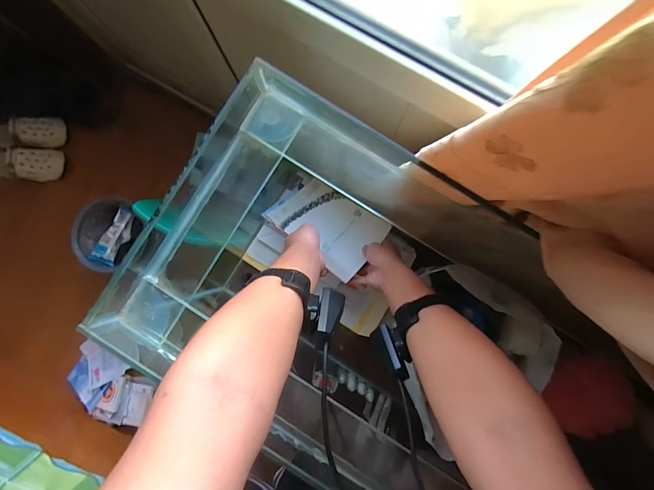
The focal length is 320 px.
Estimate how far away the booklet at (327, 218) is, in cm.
61.7
